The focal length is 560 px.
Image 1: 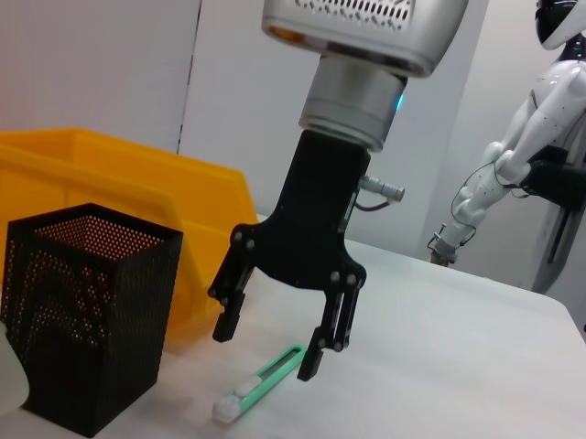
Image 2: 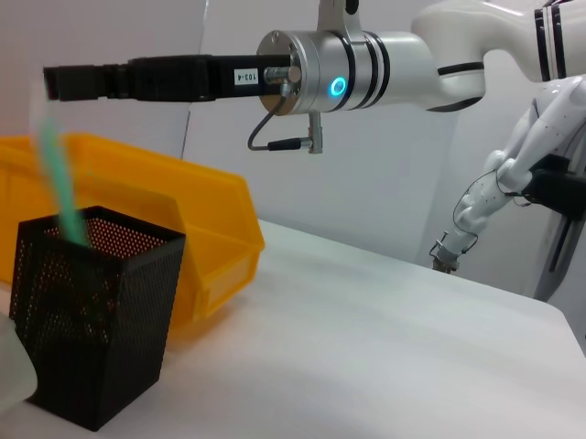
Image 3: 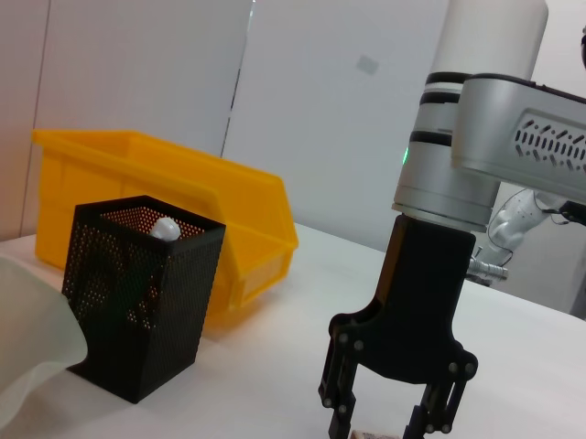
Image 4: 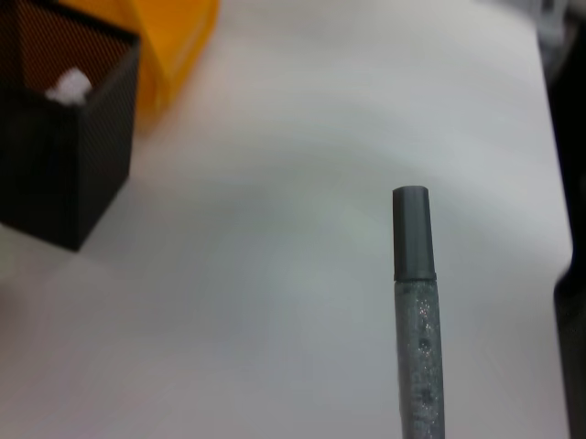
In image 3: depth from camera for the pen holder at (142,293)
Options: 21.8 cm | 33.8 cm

33.8 cm

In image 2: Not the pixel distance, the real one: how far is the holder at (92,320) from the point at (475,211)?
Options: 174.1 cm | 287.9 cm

174.1 cm

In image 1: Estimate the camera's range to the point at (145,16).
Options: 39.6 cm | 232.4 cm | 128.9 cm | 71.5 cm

71.5 cm

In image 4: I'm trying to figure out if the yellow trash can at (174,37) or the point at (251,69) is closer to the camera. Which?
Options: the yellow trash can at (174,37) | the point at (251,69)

the yellow trash can at (174,37)

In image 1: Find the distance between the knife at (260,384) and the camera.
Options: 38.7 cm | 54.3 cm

38.7 cm

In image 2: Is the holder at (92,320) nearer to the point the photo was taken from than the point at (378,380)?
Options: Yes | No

Yes

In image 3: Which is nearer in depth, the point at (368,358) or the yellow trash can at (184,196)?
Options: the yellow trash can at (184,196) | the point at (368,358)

the point at (368,358)

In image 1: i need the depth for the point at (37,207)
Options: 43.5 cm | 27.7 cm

43.5 cm

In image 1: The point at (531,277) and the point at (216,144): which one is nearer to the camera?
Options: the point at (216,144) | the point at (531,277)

the point at (216,144)

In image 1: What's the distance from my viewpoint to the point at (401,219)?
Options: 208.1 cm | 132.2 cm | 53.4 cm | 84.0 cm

84.0 cm

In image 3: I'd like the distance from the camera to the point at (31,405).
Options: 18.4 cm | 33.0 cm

33.0 cm

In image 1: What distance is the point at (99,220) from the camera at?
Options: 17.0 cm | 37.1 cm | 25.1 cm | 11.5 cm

37.1 cm

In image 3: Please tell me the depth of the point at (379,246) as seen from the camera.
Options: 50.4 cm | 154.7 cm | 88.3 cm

88.3 cm

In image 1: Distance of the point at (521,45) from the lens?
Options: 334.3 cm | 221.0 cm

221.0 cm

